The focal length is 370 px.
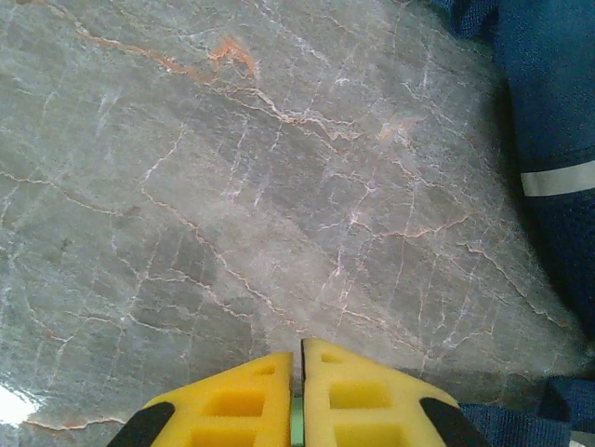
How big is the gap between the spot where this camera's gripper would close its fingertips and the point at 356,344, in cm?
5.9

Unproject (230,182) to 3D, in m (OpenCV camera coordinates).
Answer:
(-0.023, -0.015, 0.136)

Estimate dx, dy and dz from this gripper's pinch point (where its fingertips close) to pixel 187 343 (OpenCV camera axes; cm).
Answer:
(-3.8, 0.7, 3.3)

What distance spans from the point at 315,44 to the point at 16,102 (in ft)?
0.365

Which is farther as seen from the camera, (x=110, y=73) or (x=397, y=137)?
(x=397, y=137)

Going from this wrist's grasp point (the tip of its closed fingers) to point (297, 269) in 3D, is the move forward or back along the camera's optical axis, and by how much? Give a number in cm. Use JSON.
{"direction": "forward", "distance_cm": 4.8}

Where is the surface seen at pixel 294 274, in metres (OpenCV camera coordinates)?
(0.001, 0.019, 0.141)

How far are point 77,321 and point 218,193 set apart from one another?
0.205 ft

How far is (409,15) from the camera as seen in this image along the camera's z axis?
16.8 centimetres

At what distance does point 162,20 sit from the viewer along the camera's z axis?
134 mm

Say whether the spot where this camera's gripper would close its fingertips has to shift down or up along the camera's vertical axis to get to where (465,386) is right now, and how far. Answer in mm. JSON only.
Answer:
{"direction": "down", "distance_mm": 36}

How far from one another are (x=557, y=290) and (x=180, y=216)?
18.3 cm

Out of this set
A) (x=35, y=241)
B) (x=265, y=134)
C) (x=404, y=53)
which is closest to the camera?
(x=35, y=241)

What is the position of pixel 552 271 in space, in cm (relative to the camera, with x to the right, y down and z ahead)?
(13.0, 2.4, 18.1)

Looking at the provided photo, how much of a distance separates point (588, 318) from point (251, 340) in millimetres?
156

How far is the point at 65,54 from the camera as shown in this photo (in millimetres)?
123

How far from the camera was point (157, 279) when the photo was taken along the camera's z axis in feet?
0.413

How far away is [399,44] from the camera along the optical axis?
165mm

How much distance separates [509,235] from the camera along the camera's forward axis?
0.175 meters

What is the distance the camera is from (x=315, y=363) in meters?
0.079

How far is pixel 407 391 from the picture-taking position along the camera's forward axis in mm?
66

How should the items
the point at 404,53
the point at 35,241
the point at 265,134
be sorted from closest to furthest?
the point at 35,241, the point at 265,134, the point at 404,53

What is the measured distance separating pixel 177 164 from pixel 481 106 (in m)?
0.145

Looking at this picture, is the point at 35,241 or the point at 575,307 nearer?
the point at 35,241

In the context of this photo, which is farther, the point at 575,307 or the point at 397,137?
the point at 575,307

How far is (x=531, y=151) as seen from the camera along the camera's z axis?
14.9cm

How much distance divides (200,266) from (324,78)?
0.300ft
